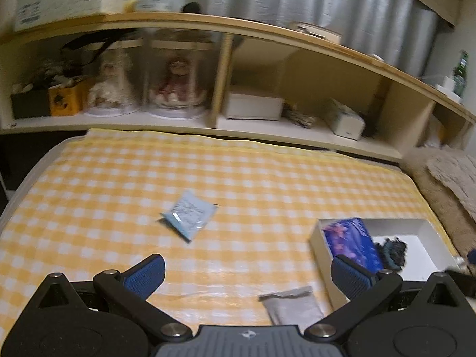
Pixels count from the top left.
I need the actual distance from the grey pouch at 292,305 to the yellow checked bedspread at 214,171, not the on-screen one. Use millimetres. My estimate is 321 millimetres.
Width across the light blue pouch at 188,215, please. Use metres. Around 0.066 metres, I'd say.
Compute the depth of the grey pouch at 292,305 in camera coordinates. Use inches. I'd say 12.9 inches.
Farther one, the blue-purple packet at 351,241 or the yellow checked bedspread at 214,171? My answer is the yellow checked bedspread.
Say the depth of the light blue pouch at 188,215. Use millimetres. Estimated at 417 millimetres.
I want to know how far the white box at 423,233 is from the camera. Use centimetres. It's roughly 49.7 centimetres from the lens.
